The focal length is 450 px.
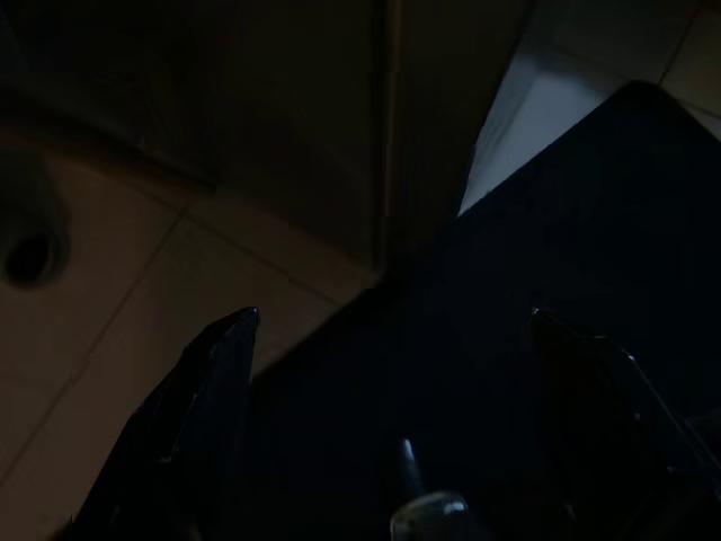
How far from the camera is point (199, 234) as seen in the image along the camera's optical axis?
2.298 ft

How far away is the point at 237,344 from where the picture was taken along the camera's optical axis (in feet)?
0.318

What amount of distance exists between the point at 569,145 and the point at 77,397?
83.7 cm

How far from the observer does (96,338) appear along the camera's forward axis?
67.7 centimetres

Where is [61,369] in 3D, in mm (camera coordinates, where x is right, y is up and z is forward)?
(-450, -147, 671)

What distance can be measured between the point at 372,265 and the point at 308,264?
0.096 meters

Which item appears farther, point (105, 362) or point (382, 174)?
point (105, 362)

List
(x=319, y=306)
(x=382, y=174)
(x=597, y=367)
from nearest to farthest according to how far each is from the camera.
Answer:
(x=597, y=367), (x=382, y=174), (x=319, y=306)

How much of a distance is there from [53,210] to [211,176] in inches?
12.64

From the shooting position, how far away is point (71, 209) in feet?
2.483

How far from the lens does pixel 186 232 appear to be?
0.704 metres

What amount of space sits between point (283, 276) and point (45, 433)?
41.3 centimetres

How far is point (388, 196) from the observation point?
0.395 meters

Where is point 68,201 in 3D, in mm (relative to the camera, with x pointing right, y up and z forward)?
(-501, 120, 764)

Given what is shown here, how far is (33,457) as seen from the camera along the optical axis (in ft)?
2.107

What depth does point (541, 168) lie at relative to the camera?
690 mm

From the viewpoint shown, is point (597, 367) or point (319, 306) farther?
point (319, 306)

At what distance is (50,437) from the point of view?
2.120 ft

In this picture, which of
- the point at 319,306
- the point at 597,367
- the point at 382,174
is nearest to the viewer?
the point at 597,367

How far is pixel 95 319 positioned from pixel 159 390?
2.345ft

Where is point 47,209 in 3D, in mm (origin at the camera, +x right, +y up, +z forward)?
(-538, 107, 766)

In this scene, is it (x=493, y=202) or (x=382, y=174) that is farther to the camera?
(x=493, y=202)

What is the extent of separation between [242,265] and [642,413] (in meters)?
0.651
